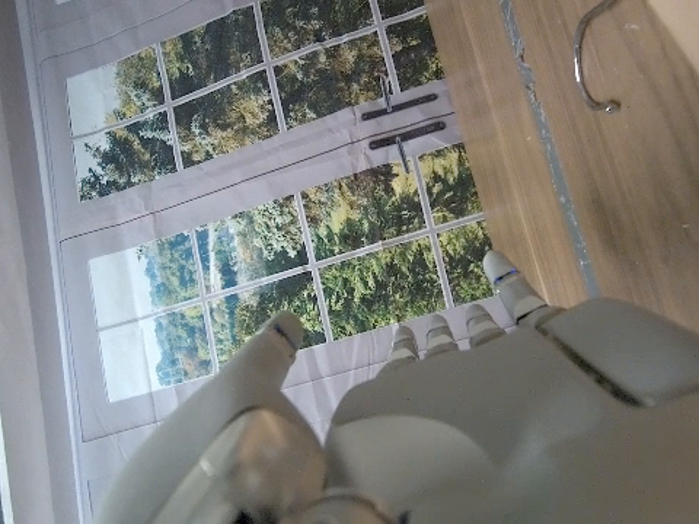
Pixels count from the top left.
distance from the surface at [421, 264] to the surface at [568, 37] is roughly 35.0 centimetres
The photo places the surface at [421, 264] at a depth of 50.6 centimetres.
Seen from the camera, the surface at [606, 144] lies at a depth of 16.7 centimetres.
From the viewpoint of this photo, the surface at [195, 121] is 61.4 centimetres away.
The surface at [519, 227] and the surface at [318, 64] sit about 42.7 centimetres from each other.
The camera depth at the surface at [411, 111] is 52.5 centimetres.
